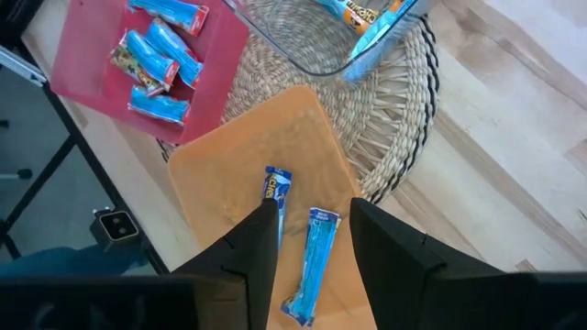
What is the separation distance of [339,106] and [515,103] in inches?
6.77

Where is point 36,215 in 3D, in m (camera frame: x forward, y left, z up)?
(1.777, 1.537, -0.317)

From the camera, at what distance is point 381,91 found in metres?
0.33

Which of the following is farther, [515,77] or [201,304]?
[515,77]

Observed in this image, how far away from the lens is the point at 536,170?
0.28 meters

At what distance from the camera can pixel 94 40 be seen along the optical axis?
1.436ft

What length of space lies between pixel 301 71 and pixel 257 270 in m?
0.32

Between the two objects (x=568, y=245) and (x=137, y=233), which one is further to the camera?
(x=137, y=233)

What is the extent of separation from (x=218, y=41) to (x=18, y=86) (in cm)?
224.9

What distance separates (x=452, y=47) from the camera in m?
0.31

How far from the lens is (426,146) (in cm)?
31.6

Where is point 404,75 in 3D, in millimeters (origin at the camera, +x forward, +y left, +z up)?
(320, -121, 94)

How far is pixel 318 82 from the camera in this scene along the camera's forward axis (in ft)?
1.15

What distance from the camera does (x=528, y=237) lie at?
28.4 cm

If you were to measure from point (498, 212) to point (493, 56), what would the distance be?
155 mm

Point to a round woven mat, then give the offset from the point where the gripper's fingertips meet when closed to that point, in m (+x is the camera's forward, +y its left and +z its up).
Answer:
(390, 110), offset (0.217, -0.097, 0.076)

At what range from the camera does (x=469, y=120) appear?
0.30 m

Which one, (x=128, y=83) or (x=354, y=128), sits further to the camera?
(x=128, y=83)
